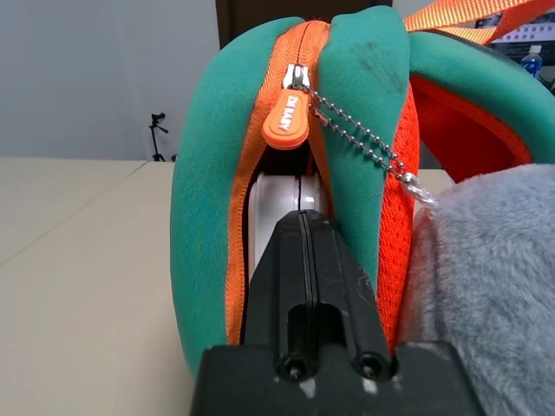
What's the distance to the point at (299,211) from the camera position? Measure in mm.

109 mm

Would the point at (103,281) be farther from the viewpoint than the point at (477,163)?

Yes

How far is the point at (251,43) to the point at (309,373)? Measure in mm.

125 mm

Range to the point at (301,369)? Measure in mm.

63 mm

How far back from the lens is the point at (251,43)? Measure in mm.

138 mm

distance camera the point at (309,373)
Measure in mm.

61 mm

